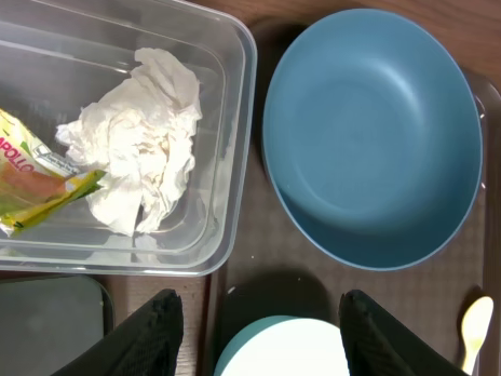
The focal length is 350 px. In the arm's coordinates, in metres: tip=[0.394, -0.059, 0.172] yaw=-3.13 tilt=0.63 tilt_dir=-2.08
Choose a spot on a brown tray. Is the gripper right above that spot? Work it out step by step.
Brown tray: at (280, 279)
Where the gripper would land: (201, 266)
Error right in the picture ≈ 0.084 m
Error up in the picture ≈ -0.027 m
Picture right, in the arm's axes = (cos(yaw), sin(yaw)) = (cos(-3.13), sin(-3.13)) = (-1.000, -0.012)
Picture up, in the arm's axes = (-sin(yaw), cos(yaw)) = (0.012, -1.000)
Move = error right · picture right + error up · picture up = 0.084 · (-1.000, -0.012) + (-0.027) · (0.012, -1.000) = (-0.084, 0.026) m
Goal = tip + move = (0.394, -0.059) + (-0.084, 0.026) = (0.310, -0.033) m
Distance to move = √((-0.084)² + 0.026²) = 0.088 m
Lined up (within 0.02 m)? 0.088 ≥ 0.02, so no
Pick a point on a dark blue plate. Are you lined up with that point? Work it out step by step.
Dark blue plate: at (373, 136)
Where the gripper would land: (201, 266)
Error right in the picture ≈ 0.172 m
Error up in the picture ≈ 0.097 m
Picture right, in the arm's axes = (cos(yaw), sin(yaw)) = (cos(-3.13), sin(-3.13)) = (-1.000, -0.012)
Picture up, in the arm's axes = (-sin(yaw), cos(yaw)) = (0.012, -1.000)
Move = error right · picture right + error up · picture up = 0.172 · (-1.000, -0.012) + 0.097 · (0.012, -1.000) = (-0.171, -0.099) m
Goal = tip + move = (0.394, -0.059) + (-0.171, -0.099) = (0.223, -0.158) m
Distance to move = √((-0.171)² + (-0.099)²) = 0.198 m
Lined up (within 0.02 m)? 0.198 ≥ 0.02, so no
